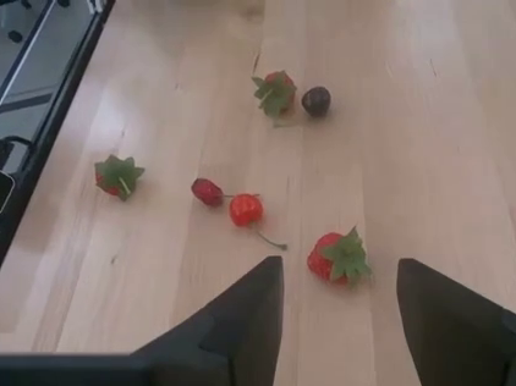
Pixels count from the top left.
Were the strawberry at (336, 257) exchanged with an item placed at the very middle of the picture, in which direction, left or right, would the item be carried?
right
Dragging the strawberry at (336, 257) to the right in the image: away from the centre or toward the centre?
away from the centre
